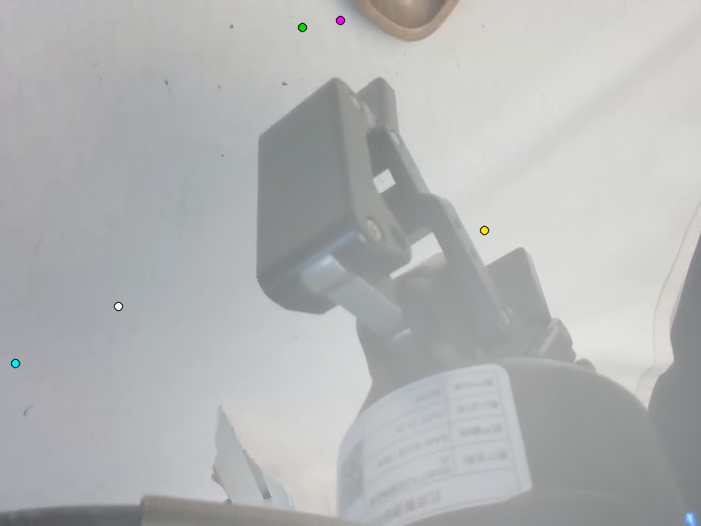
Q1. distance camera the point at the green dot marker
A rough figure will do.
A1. About 38 centimetres.

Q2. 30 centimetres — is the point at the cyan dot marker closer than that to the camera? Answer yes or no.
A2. No.

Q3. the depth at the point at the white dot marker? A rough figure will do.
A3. About 50 centimetres.

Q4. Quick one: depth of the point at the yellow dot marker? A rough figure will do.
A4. About 51 centimetres.

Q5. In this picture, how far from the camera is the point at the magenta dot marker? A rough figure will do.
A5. About 38 centimetres.

